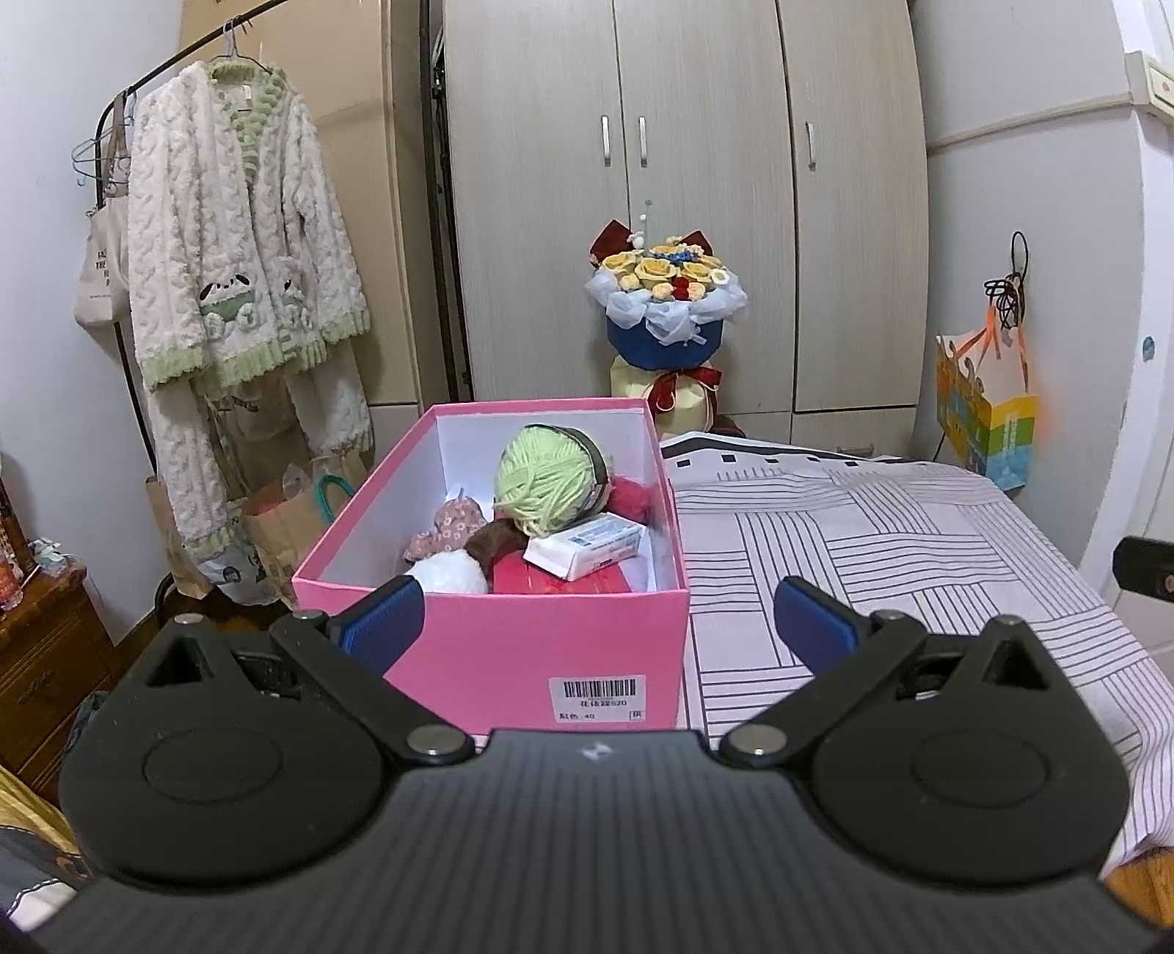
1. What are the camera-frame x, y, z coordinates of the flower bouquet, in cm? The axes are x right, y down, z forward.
11.4, -23.7, 82.5
